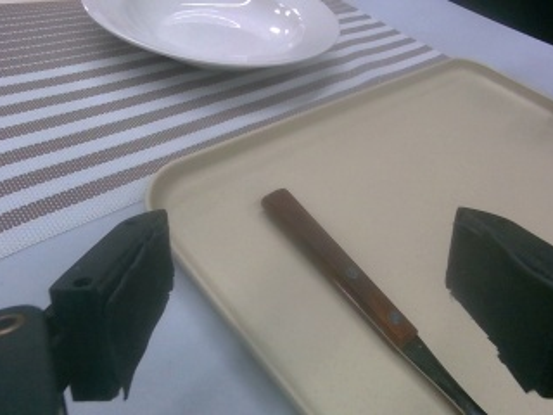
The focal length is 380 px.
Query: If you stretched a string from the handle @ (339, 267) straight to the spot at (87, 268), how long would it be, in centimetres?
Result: 13.5 centimetres
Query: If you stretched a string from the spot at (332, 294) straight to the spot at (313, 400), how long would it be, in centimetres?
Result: 5.0 centimetres
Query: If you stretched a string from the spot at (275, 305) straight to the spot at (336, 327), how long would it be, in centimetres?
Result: 2.9 centimetres
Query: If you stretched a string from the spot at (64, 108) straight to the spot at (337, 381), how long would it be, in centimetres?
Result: 23.0 centimetres
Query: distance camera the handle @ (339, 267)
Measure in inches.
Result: 7.3 inches
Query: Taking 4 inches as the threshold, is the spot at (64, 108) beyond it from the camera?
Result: yes
